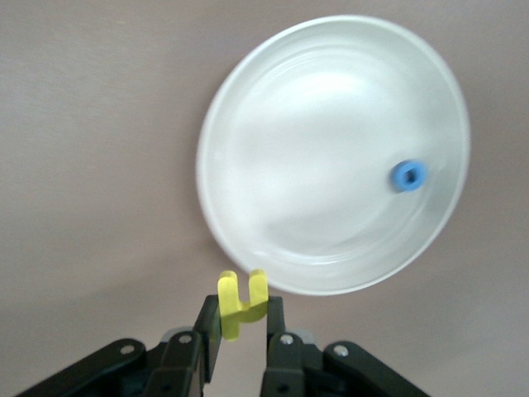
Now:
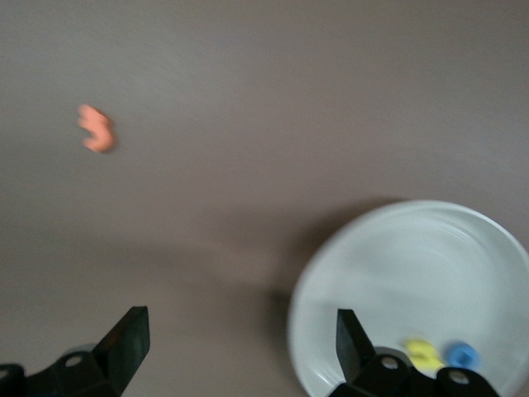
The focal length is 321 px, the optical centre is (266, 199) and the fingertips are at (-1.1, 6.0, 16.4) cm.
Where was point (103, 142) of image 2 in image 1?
out of view
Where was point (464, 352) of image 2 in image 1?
[407, 171]
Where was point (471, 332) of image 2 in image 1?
[404, 146]
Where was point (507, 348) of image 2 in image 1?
[446, 140]
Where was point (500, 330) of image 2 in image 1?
[430, 128]
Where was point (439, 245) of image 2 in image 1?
[329, 78]
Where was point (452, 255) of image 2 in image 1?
[348, 81]
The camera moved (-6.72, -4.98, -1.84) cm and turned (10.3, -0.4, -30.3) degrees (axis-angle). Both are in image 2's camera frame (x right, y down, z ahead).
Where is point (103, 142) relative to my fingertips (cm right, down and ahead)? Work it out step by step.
Same point in image 1: out of view, so can't triangulate
Estimated depth ~ 23.4 cm
Right of the camera = (x - centre x) * depth / focal length = (103 - 266) * 23.4 / 321 = -11.9 cm
Down from the camera = (y - centre y) * depth / focal length = (142 - 199) * 23.4 / 321 = -4.2 cm
From the fingertips = (right, down, depth) - fingertips = (-11.9, -4.2, 23.4) - (-1.1, 6.0, 16.4) = (-10.8, -10.2, 7.0) cm
Is that point where the fingertips would close? no
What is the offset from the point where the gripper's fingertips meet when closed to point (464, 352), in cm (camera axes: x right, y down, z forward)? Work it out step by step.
Same point in image 1: (407, 171)
Lens distortion: small
Without the rotation = (407, 171) rotated by (-10.3, 0.4, 30.3) degrees = (392, 304)
Disparity in x = 392 - 464 = -72 px
Pixels from centre = 392 - 266 = 126 px
Depth = (focal length * move right - pixels from centre * move ahead) / disparity = (321 * (-6.72) - 126 * (-1.84)) / (-72) = (-2157.12 - (-231.84)) / (-72) = -1925.28 / (-72) = 26.7 cm
Right of the camera ~ 16.6 cm
Down from the camera ~ 12.9 cm
From the fingertips = (right, down, depth) - fingertips = (16.6, 12.9, 26.7) - (-1.1, 6.0, 16.4) = (17.7, 6.9, 10.3) cm
Is that point where the fingertips would close? no
